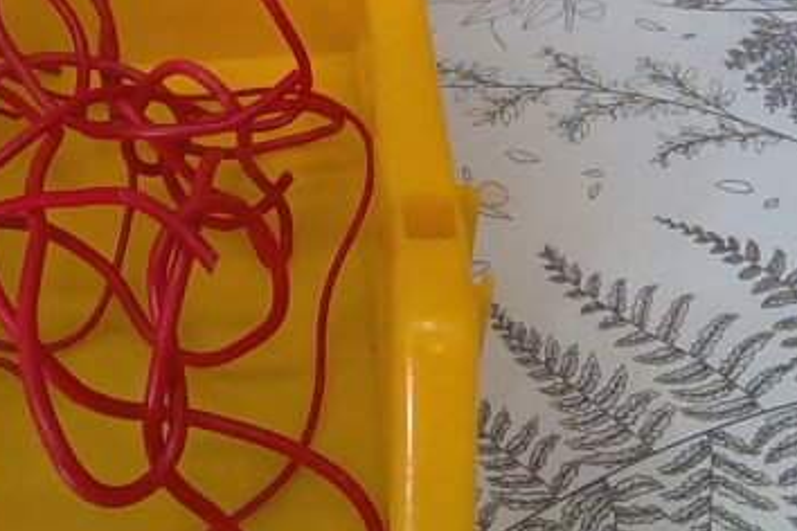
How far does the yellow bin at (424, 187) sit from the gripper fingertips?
approx 0.037 m
